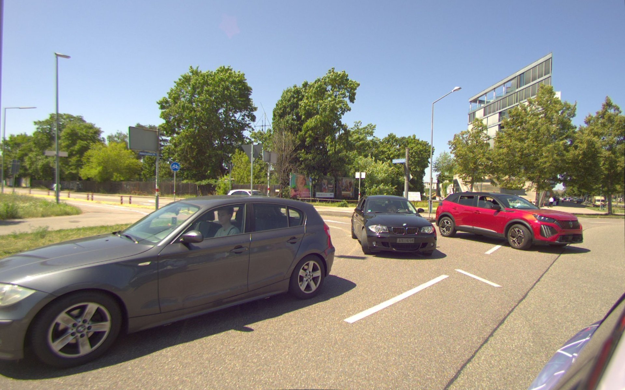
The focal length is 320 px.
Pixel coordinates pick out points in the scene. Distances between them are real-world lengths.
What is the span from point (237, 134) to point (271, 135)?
1752cm

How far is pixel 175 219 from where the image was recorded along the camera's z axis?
13.2 feet

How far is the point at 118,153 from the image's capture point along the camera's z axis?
54922mm

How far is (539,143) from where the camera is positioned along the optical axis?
107 ft

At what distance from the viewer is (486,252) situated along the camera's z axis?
26.7 feet

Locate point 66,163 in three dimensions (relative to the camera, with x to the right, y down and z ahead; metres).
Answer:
(-43.03, -4.82, 57.50)

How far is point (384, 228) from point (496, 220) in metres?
4.21

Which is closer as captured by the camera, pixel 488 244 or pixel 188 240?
pixel 188 240

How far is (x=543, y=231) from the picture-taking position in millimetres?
8391

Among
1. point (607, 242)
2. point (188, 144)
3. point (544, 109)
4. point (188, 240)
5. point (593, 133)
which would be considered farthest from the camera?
point (188, 144)

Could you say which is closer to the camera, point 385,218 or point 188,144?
point 385,218

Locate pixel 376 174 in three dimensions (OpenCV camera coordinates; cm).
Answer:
(954, -226, 4534)

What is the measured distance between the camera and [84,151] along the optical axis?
191 ft

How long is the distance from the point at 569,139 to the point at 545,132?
149 inches

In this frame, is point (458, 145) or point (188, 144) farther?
point (188, 144)

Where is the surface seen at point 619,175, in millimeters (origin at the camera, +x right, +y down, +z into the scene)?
(34692, -1715, 36036)

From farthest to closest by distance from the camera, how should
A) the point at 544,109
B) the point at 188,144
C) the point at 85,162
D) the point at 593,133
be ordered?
the point at 85,162
the point at 188,144
the point at 544,109
the point at 593,133

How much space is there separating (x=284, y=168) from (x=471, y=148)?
19781 mm

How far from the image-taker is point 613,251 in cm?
844

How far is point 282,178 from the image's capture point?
37.6m

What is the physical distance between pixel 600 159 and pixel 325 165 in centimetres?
2655

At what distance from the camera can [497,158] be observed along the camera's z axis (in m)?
35.0

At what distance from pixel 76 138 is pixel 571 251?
68.6 meters
